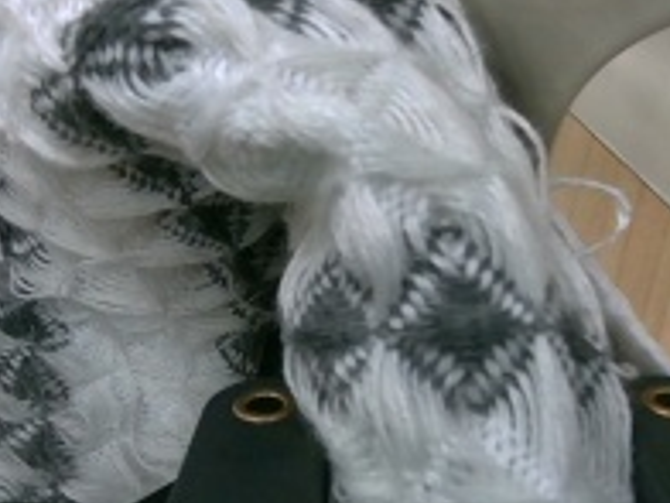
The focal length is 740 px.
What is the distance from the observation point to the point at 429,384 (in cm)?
6.7

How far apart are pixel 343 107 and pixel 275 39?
0.010 m

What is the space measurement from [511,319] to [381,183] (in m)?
0.018

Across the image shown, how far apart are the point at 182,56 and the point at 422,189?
0.090 ft

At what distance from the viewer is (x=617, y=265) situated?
0.131 meters

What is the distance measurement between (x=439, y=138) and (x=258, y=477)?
37 millimetres

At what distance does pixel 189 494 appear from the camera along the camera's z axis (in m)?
0.065

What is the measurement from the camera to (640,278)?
129 mm

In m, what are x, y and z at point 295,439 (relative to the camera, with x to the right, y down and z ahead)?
(-0.004, 0.019, 0.073)

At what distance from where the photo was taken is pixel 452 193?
0.072 m

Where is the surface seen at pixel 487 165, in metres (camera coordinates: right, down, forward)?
(0.015, -0.008, 0.074)

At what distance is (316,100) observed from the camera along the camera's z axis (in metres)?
0.074

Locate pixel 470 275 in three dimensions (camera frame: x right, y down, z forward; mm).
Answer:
(13, 2, 69)

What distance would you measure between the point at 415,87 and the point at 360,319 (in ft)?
0.079

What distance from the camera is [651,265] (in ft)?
0.427

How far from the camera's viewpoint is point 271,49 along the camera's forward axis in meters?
0.077

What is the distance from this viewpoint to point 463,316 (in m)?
0.068
